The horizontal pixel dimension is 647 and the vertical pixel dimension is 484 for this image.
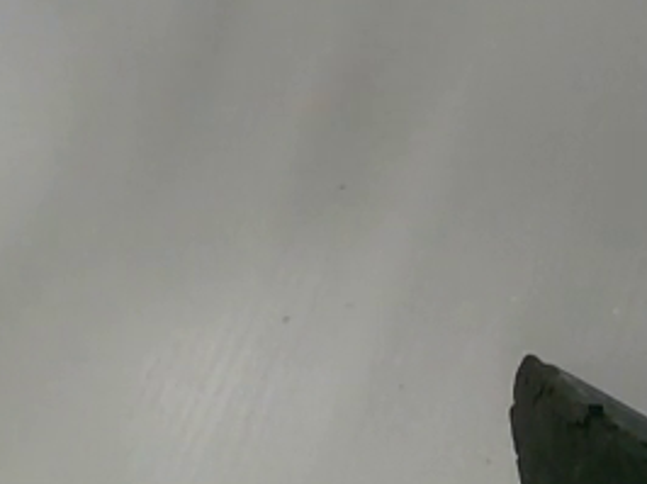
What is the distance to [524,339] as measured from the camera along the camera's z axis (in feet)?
0.97

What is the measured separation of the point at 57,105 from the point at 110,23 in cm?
4.1

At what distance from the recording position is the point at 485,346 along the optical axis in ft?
0.99

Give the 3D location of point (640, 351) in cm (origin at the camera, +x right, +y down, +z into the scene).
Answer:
(9.1, 3.2, 28.1)

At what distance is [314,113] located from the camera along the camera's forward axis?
13.23 inches

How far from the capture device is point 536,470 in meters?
0.14

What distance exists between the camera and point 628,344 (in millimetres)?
283

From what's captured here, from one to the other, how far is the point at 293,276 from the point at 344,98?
64mm

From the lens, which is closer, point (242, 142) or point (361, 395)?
point (361, 395)

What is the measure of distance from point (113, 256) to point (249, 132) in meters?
0.07

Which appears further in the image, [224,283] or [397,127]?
[224,283]

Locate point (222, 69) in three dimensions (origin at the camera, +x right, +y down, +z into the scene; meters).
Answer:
(-0.038, -0.064, 0.355)

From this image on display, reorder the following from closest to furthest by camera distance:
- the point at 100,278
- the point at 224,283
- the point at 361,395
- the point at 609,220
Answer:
the point at 609,220, the point at 361,395, the point at 224,283, the point at 100,278

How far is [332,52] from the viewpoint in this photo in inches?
13.20

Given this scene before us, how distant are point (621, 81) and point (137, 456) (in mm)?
215

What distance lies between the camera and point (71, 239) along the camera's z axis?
381 mm

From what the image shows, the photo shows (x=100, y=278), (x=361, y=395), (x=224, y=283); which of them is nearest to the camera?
(x=361, y=395)

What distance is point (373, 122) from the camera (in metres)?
0.33

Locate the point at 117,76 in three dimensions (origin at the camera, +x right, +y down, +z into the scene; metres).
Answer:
(-0.082, -0.066, 0.377)

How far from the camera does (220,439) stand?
0.34 metres

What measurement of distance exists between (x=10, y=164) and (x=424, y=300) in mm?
195

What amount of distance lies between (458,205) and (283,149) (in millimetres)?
69

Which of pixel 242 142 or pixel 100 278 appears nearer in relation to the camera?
pixel 242 142
